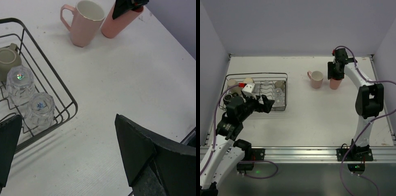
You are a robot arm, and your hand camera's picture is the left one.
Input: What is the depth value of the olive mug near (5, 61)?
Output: 32 cm
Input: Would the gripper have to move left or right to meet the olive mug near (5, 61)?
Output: left
